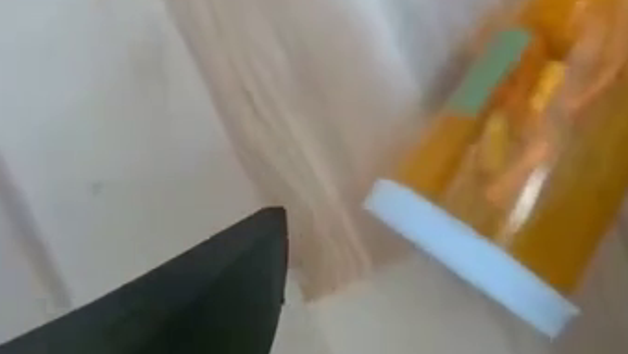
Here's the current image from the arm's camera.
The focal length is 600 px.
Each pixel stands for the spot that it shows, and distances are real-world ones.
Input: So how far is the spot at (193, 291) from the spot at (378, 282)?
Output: 7.1 centimetres
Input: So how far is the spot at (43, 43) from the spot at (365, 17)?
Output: 6.7 centimetres
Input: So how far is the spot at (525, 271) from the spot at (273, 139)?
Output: 6.1 centimetres
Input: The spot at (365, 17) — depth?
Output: 13.3 centimetres
